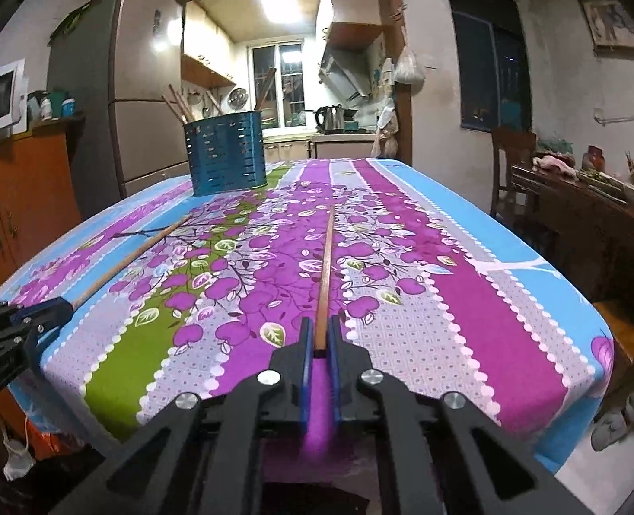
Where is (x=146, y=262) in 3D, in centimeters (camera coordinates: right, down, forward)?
(-16.7, 0.4, 22.2)

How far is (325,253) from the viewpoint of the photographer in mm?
205

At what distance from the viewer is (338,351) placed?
97 millimetres

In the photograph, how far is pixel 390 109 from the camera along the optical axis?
141.8 centimetres

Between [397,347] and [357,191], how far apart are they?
0.972ft

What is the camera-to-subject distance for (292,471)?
2.92 inches

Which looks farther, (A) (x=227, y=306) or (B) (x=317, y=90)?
(B) (x=317, y=90)

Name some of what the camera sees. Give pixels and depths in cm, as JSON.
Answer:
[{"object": "utensil holder", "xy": [227, 154], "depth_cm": 42.2}]

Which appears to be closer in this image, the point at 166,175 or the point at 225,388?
the point at 225,388

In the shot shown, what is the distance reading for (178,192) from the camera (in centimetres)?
53.9

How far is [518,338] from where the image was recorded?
0.110 m

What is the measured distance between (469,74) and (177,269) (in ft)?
6.504

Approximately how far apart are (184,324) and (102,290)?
119 mm

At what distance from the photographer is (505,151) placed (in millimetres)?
1407

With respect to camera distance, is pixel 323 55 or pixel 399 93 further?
pixel 323 55

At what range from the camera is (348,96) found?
2428 millimetres

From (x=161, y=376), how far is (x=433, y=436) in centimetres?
12.2

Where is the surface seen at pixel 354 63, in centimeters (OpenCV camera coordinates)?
(33.3, -177.4, 192.6)
